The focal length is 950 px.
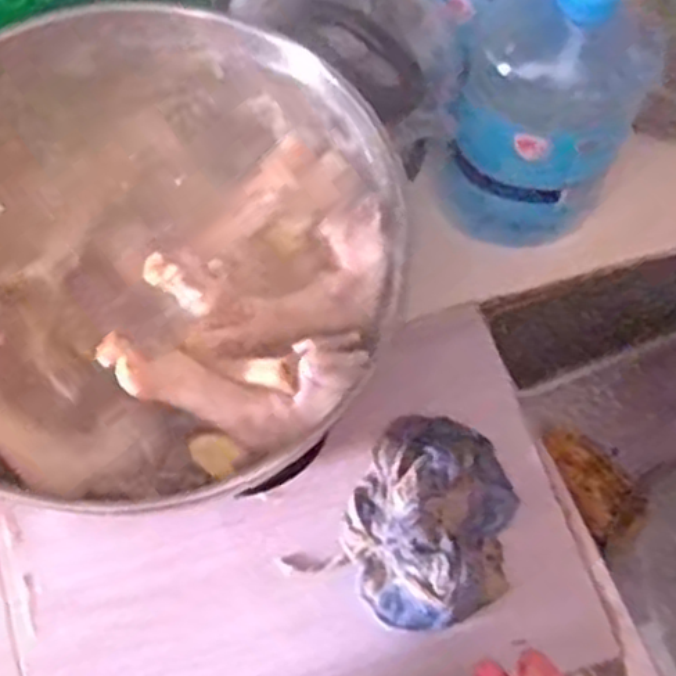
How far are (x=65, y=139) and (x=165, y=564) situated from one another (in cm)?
29.1

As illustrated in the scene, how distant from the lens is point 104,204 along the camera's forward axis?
584 mm

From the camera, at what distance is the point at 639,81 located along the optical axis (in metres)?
0.616

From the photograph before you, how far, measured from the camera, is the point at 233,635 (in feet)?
2.081

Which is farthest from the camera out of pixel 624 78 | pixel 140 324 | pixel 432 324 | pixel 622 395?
pixel 622 395

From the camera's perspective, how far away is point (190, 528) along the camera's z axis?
658 millimetres

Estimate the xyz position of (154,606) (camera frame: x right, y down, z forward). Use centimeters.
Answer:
(-12.6, 18.3, 64.0)

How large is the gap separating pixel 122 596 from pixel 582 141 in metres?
0.435

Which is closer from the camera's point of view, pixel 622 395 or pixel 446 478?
pixel 446 478

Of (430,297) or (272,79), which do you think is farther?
(430,297)

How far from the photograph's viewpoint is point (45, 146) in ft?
1.941

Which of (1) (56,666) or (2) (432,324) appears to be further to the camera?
(2) (432,324)

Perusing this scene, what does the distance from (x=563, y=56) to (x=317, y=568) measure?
371 millimetres

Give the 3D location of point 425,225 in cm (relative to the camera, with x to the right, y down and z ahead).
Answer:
(6.8, -8.7, 74.7)

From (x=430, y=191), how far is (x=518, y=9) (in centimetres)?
18.1

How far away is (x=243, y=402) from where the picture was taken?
0.539 m

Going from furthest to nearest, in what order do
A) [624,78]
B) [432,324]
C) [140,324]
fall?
[432,324] → [624,78] → [140,324]

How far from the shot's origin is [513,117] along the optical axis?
0.637 metres

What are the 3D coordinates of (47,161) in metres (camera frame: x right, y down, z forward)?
(-0.180, -0.109, 0.590)

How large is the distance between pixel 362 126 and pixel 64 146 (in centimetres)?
18.6

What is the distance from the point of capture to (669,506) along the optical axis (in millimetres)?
1001

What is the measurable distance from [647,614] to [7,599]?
67.1 cm

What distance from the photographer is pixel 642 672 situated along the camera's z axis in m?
0.663
